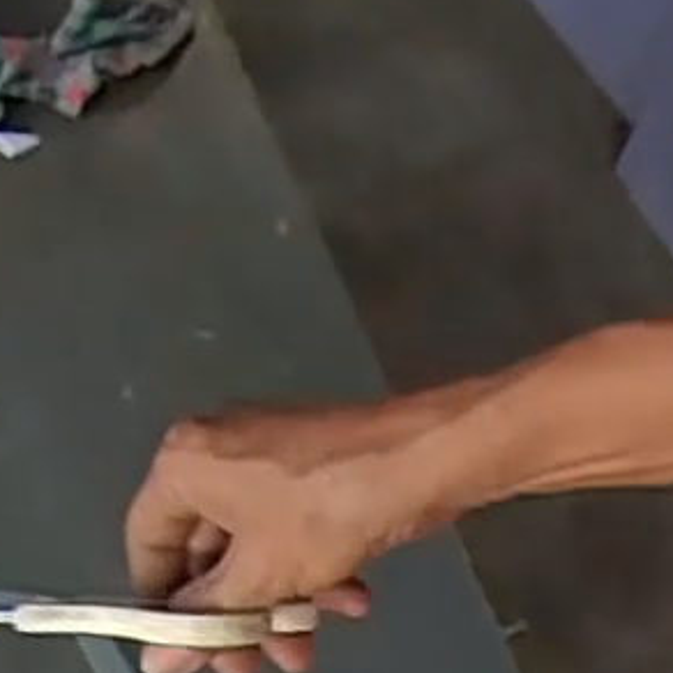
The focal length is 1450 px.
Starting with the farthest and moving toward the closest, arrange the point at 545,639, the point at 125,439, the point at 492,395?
the point at 545,639 > the point at 125,439 > the point at 492,395

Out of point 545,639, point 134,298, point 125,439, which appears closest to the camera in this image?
point 125,439

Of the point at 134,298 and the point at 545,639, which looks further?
the point at 545,639

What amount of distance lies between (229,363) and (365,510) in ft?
1.149

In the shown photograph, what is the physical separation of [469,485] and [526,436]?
24 mm

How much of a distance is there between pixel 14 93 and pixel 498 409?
0.575 metres

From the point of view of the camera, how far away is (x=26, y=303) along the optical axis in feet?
2.708

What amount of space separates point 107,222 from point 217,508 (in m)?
0.418

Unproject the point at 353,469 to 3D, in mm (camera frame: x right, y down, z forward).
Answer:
(5, 41, 446)

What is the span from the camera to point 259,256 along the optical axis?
0.847 metres

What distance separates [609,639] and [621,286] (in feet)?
2.264

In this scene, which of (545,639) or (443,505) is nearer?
(443,505)

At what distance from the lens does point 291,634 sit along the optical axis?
20.03 inches

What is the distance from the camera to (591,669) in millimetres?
1476

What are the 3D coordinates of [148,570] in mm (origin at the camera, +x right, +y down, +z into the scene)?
(-67, 83, 510)

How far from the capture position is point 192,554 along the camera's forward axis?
1.679ft

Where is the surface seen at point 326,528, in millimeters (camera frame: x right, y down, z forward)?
(-3, 60, 453)

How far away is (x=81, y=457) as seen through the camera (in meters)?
0.733

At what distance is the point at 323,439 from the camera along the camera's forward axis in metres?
0.451

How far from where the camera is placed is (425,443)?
1.459ft

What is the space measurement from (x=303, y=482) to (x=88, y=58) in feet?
1.782

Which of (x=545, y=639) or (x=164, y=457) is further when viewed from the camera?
(x=545, y=639)

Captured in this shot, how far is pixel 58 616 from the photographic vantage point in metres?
0.497
